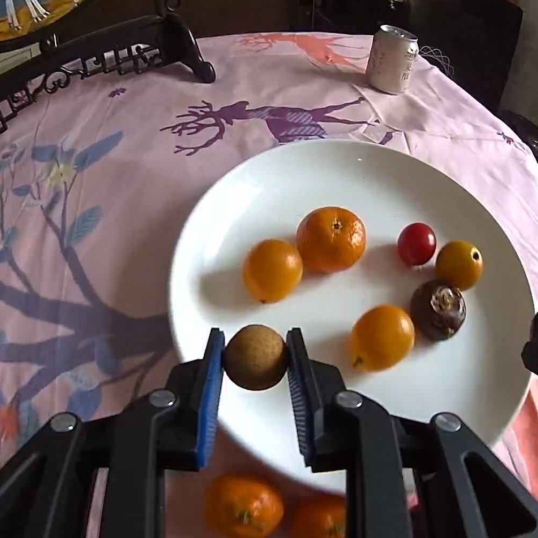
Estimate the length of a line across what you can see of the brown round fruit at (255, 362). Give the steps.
Physical size ~ 2.4 cm
Endpoints: (255, 324), (255, 391)
Size in the image = 391 - 324 = 67 px
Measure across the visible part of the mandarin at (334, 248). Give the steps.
Physical size ~ 4.2 cm
Endpoints: (321, 207), (342, 271)
Size in the image = sqrt((342 - 321)**2 + (271 - 207)**2) = 67 px
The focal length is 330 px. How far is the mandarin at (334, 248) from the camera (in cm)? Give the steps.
Depth = focal length * physical size / size in the image = 330 * 4.2 / 67 = 20.7 cm
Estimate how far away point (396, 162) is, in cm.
25.5
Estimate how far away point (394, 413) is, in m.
0.166
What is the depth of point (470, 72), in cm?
99.0
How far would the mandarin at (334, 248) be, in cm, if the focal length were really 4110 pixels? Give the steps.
Depth = focal length * physical size / size in the image = 4110 * 4.2 / 67 = 257.6 cm
